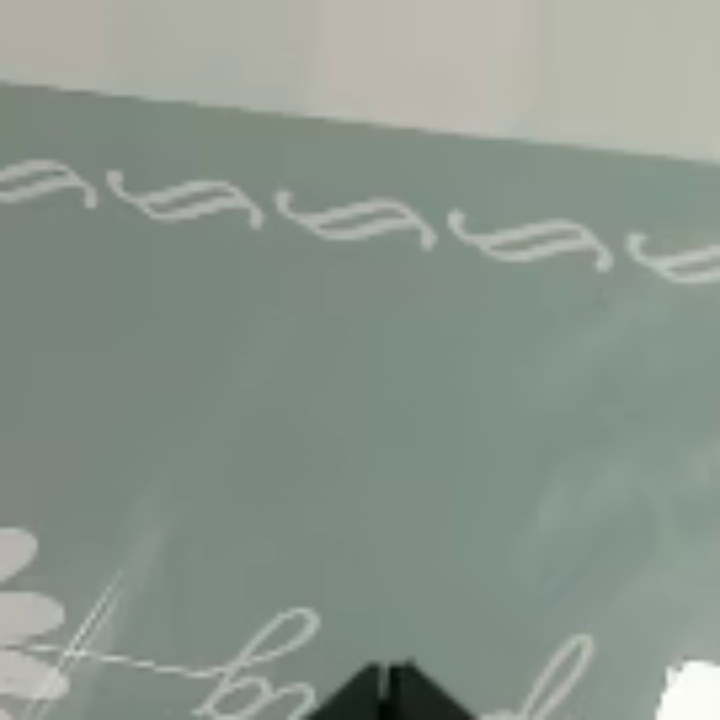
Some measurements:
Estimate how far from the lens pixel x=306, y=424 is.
around 28.5 centimetres

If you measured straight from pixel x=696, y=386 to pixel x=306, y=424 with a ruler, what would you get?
around 8.8 centimetres

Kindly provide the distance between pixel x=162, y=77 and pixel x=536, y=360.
around 9.9 centimetres

